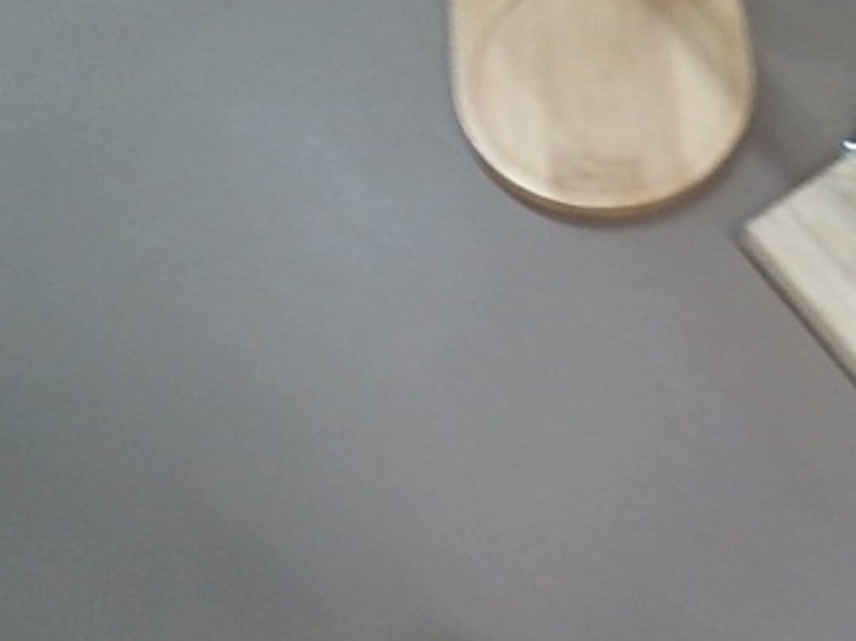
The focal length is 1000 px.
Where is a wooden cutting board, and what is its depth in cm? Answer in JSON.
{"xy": [603, 65], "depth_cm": 46.1}
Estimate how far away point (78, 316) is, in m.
0.44
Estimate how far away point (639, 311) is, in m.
0.44
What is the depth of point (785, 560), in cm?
40.7
